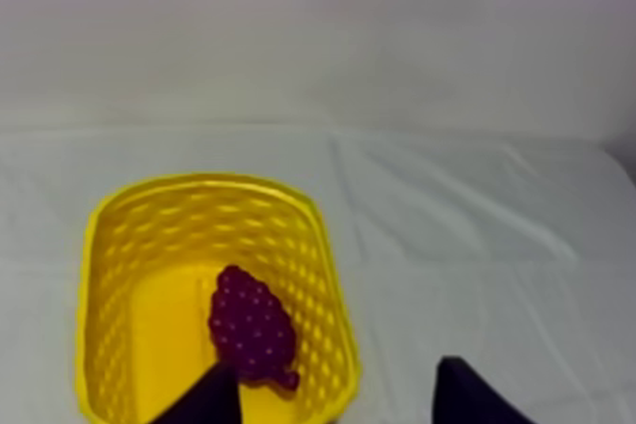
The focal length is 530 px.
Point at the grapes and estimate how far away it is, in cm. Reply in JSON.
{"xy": [249, 326], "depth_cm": 38.7}
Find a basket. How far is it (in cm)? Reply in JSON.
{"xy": [132, 272], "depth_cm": 40.7}
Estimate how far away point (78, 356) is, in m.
0.273
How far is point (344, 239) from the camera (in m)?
0.523
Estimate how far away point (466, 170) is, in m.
0.631
